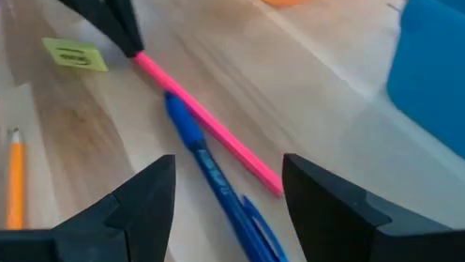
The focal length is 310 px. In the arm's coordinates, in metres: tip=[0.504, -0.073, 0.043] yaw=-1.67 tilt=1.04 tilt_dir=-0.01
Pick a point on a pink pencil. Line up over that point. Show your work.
Pink pencil: pixel (246, 156)
Where the gripper would land: (240, 209)
Error right in the image ≈ 0.005 m
Error up in the image ≈ 0.029 m
Image right, in the arm's axes = (cos(yaw), sin(yaw)) = (cos(-1.67), sin(-1.67)) = (-0.099, -0.995)
Image up, in the arm's axes = (-sin(yaw), cos(yaw)) = (0.995, -0.099)
Move = error right × image right + error up × image up = 0.005 × (-0.099, -0.995) + 0.029 × (0.995, -0.099) = (0.028, -0.008) m
Goal = tip + move = (0.504, -0.073) + (0.028, -0.008) = (0.532, -0.081) m
Distance to move = √(0.028² + (-0.008)²) = 0.029 m
Lined up before moving (within 0.02 m)? 0.029 ≥ 0.02, so no
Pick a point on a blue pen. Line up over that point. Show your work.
Blue pen: pixel (266, 255)
Where the gripper would land: (240, 209)
Error right in the image ≈ 0.010 m
Error up in the image ≈ -0.020 m
Image right, in the arm's axes = (cos(yaw), sin(yaw)) = (cos(-1.67), sin(-1.67)) = (-0.099, -0.995)
Image up, in the arm's axes = (-sin(yaw), cos(yaw)) = (0.995, -0.099)
Move = error right × image right + error up × image up = 0.010 × (-0.099, -0.995) + (-0.020) × (0.995, -0.099) = (-0.021, -0.008) m
Goal = tip + move = (0.504, -0.073) + (-0.021, -0.008) = (0.483, -0.081) m
Distance to move = √((-0.021)² + (-0.008)²) = 0.022 m
Lined up before moving (within 0.02 m)? 0.022 ≥ 0.02, so no
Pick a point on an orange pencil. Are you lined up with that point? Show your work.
Orange pencil: pixel (16, 157)
Where the gripper would land: (240, 209)
Error right in the image ≈ -0.127 m
Error up in the image ≈ 0.037 m
Image right, in the arm's axes = (cos(yaw), sin(yaw)) = (cos(-1.67), sin(-1.67)) = (-0.099, -0.995)
Image up, in the arm's axes = (-sin(yaw), cos(yaw)) = (0.995, -0.099)
Move = error right × image right + error up × image up = -0.127 × (-0.099, -0.995) + 0.037 × (0.995, -0.099) = (0.049, 0.123) m
Goal = tip + move = (0.504, -0.073) + (0.049, 0.123) = (0.553, 0.050) m
Distance to move = √(0.049² + 0.123²) = 0.132 m
Lined up (within 0.02 m)? 0.132 ≥ 0.02, so no
